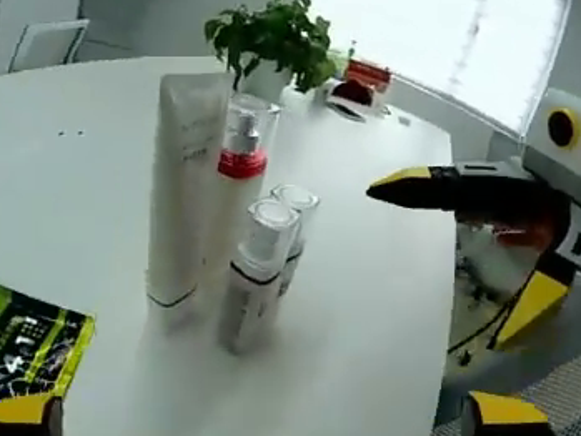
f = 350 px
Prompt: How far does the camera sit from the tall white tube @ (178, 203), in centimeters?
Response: The depth is 19.3 cm.

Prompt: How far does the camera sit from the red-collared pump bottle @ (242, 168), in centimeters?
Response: The depth is 23.2 cm.

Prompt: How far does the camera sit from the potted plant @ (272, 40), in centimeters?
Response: The depth is 84.0 cm.

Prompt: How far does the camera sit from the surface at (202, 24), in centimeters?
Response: The depth is 246.5 cm.

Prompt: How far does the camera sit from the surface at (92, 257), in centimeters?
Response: The depth is 28.8 cm.

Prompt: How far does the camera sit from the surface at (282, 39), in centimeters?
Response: The depth is 85.3 cm.

